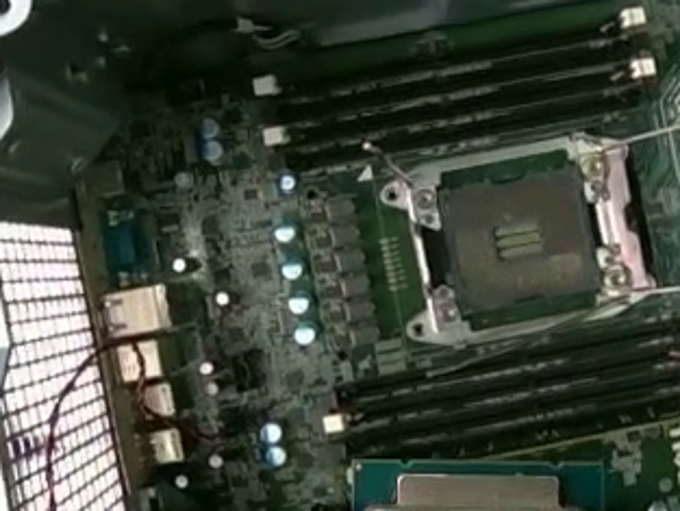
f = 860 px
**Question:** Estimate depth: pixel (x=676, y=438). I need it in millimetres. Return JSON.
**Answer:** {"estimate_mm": 341}

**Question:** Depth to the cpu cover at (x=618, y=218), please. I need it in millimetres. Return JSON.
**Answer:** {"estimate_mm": 333}

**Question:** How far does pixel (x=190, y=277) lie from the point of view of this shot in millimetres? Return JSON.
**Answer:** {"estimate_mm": 356}

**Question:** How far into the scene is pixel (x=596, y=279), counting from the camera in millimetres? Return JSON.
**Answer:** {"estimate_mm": 338}

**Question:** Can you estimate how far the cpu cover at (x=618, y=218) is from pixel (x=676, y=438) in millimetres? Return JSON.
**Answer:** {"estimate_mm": 94}

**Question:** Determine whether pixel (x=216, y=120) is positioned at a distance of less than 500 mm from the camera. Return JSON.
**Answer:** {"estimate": true}

